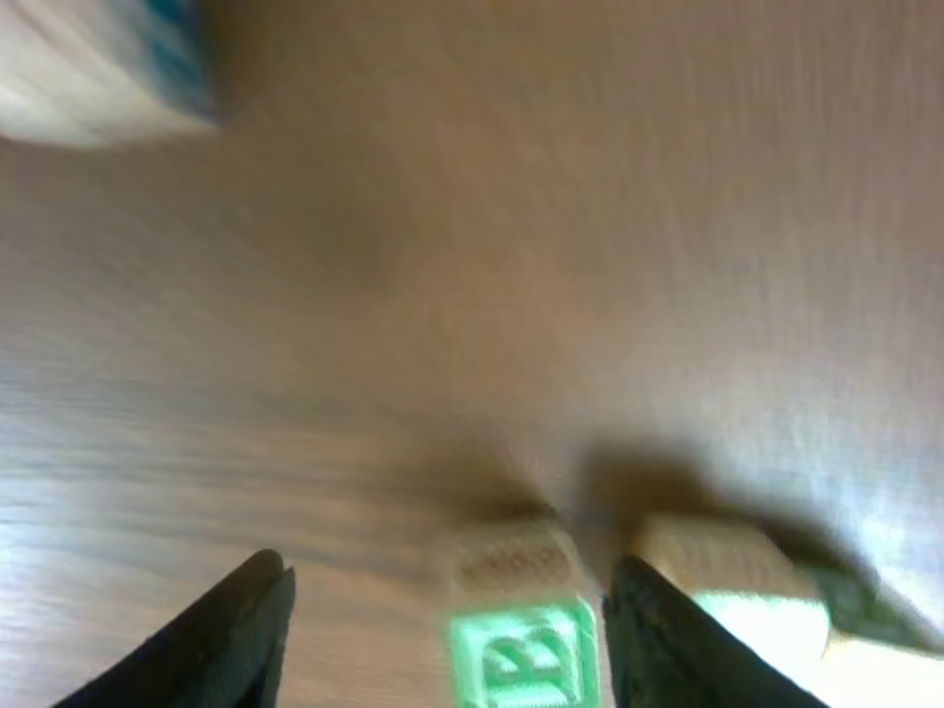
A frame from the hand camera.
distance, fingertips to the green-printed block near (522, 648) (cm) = 4.4
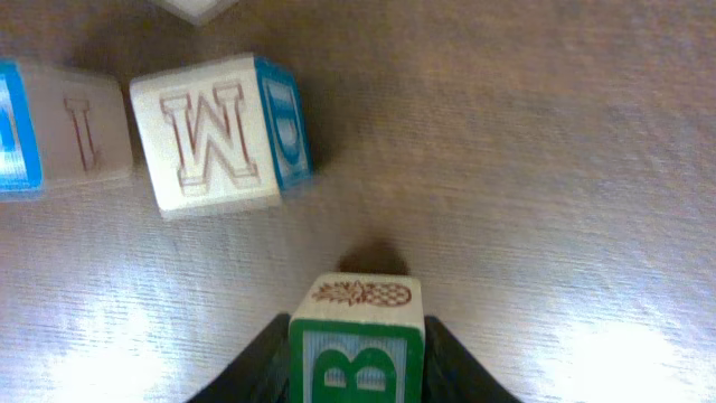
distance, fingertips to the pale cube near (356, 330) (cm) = 2.1
